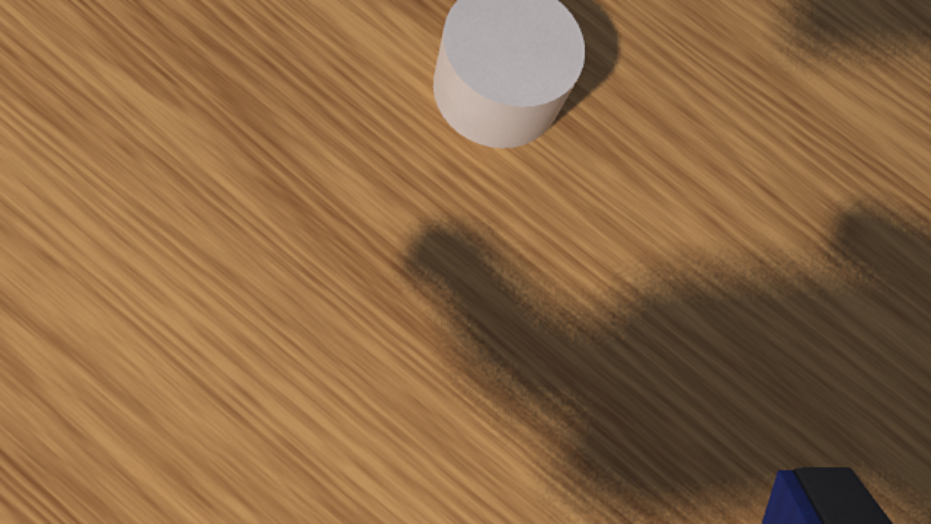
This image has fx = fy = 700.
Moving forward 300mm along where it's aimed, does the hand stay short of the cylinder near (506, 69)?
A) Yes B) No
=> B) No
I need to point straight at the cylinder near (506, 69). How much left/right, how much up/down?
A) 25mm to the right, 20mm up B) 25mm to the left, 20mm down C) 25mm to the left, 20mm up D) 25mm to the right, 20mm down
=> A) 25mm to the right, 20mm up
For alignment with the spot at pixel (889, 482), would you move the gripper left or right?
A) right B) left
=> A) right
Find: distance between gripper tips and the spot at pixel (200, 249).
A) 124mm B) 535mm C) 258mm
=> A) 124mm
